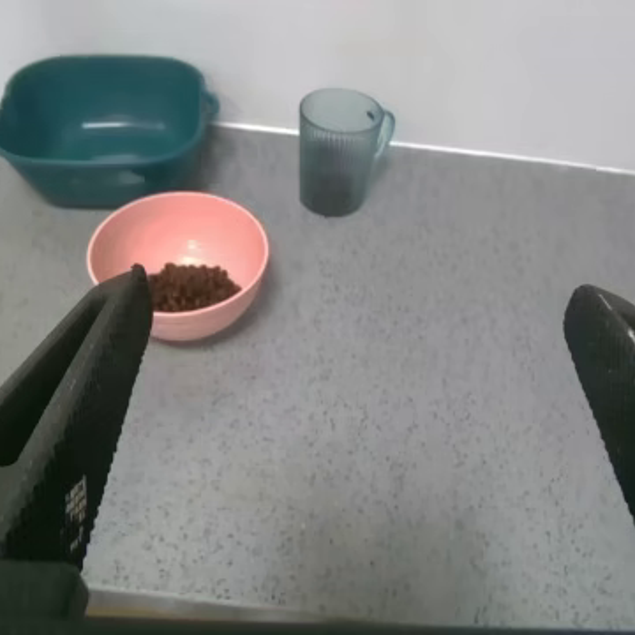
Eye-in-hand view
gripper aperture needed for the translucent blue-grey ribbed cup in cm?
8.4
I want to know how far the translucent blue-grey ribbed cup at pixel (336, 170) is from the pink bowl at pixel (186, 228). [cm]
16.1
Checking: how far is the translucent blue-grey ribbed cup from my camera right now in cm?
57.4
